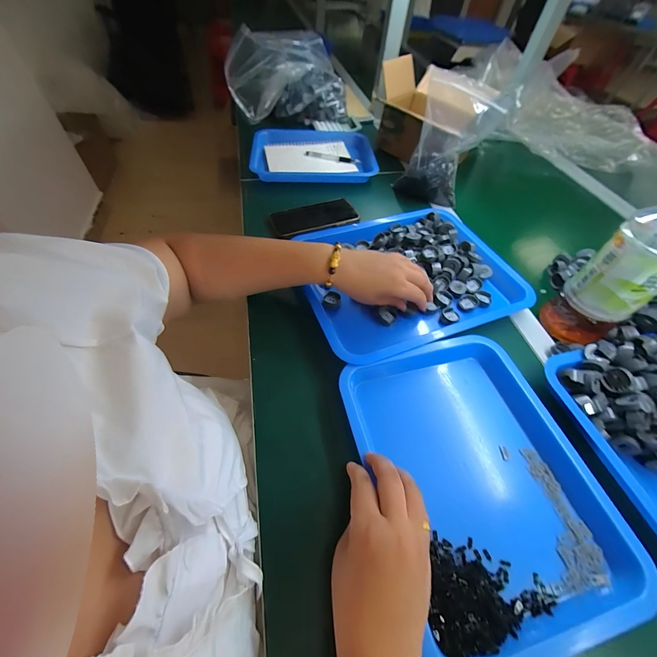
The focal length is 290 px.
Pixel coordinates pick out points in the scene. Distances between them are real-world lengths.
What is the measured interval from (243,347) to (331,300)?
17.1 cm

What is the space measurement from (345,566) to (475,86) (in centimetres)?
65.2

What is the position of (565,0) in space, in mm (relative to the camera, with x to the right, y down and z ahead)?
(583, -808, 721)

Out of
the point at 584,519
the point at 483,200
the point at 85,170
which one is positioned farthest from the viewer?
the point at 85,170

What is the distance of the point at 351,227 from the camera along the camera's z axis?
1.683ft

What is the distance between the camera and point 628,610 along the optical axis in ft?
0.79

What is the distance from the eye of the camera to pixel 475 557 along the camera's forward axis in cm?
27.5

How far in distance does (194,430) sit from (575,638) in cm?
34.7

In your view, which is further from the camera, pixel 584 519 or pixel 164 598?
pixel 584 519

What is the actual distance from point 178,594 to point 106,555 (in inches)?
2.02

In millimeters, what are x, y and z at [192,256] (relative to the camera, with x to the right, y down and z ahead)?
(-180, -95, 387)

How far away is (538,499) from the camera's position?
0.31m

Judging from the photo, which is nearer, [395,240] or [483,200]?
[395,240]

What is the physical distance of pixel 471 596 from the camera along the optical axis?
0.25 meters

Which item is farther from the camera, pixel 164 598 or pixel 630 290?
pixel 630 290

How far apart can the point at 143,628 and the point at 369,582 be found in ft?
0.45

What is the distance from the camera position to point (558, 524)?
0.30 metres

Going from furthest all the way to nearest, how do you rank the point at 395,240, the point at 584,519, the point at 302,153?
the point at 302,153
the point at 395,240
the point at 584,519

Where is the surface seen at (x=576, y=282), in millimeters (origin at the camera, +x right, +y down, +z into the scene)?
(341, -63, 404)

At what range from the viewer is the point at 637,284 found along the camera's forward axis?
0.34 m

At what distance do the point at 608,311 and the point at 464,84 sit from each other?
40.5 centimetres

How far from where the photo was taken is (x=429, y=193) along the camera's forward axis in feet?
1.96

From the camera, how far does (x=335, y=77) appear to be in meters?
0.74
